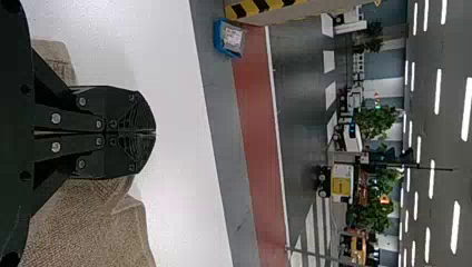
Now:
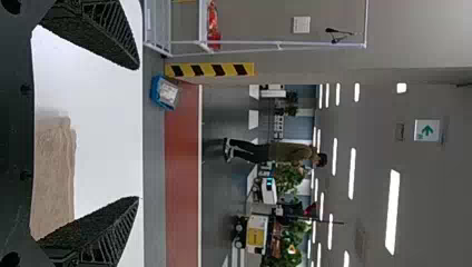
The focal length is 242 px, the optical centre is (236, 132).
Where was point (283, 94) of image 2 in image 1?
[363, 25]
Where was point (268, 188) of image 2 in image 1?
[351, 135]
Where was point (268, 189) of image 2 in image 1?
[351, 136]
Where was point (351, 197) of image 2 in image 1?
[464, 138]
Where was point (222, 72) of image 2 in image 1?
[290, 1]
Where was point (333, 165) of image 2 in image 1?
[436, 102]
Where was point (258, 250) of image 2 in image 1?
[345, 199]
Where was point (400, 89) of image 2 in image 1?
out of view
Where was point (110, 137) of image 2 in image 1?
[144, 48]
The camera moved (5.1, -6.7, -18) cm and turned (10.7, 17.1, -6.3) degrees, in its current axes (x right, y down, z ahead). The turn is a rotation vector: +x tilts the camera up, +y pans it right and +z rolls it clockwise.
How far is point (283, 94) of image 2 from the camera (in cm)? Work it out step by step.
In image 1: (363, 25)
Lens distortion: small
Corrected for the turn = (363, 25) rotated by (-10.7, -17.1, 6.3) degrees = (284, 92)
Parallax in y = 92 - 94 = -2 px, too small to triangulate
Depth by eye ~ 909.2 cm
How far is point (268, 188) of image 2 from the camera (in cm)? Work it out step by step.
In image 1: (351, 135)
Lens distortion: small
Corrected for the turn = (351, 135) rotated by (-10.7, -17.1, 6.3) degrees = (270, 187)
Parallax in x = 270 - 268 = 2 px, too small to triangulate
Depth by eye ~ 738.1 cm
